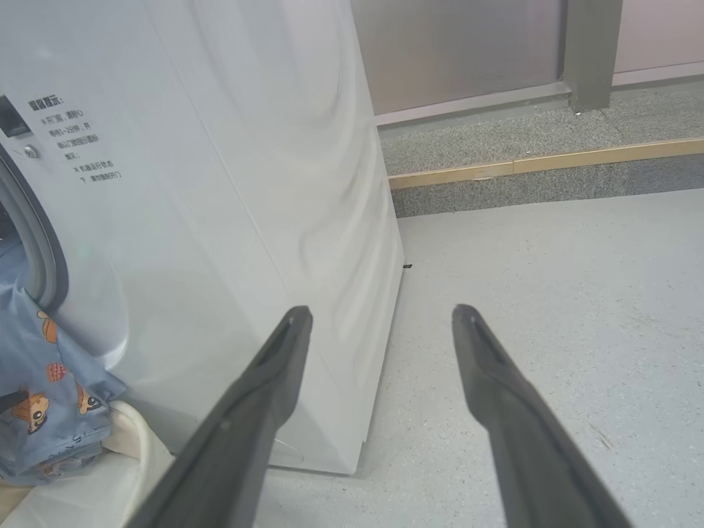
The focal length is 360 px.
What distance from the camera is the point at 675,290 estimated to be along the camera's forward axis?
0.535 meters

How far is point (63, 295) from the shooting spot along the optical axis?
13.67 inches

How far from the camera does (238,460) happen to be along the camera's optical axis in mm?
68

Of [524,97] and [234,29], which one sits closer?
[234,29]

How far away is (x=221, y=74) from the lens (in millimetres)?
249

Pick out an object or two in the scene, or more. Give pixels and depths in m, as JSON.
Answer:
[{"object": "washing machine", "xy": [224, 219], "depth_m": 0.247}, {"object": "raised kerb", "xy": [613, 154], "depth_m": 0.704}, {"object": "light blue garment", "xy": [11, 367], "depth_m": 0.362}]

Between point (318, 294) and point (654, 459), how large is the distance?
42.5 centimetres

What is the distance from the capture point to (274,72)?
30.7 cm

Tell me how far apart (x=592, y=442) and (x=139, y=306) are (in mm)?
502

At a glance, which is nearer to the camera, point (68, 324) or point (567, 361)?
point (68, 324)

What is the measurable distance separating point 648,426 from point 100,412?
0.622m

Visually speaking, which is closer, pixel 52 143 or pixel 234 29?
pixel 52 143

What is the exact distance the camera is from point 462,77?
96.1 cm

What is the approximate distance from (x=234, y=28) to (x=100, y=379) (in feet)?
1.136

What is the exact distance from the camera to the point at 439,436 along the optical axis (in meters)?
0.468

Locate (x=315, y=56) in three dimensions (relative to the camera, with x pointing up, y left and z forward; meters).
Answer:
(0.217, 0.038, 0.377)

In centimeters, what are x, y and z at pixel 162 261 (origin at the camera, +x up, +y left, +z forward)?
(0.2, 12.2, 24.4)

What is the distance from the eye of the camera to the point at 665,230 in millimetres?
637
